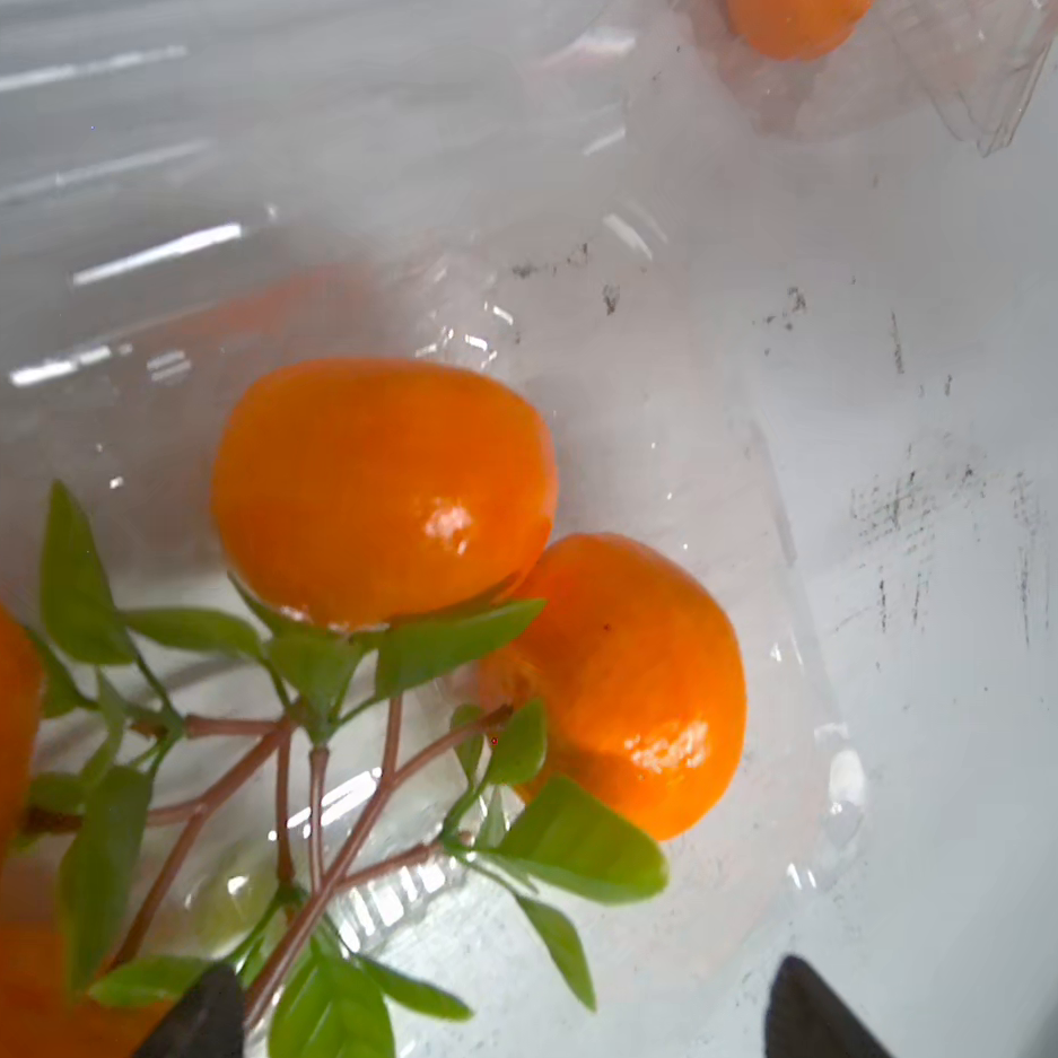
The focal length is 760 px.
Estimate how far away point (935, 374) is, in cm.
28.7
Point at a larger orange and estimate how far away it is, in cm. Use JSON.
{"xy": [383, 462], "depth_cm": 12.0}
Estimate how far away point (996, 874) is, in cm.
31.7
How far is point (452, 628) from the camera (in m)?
0.131
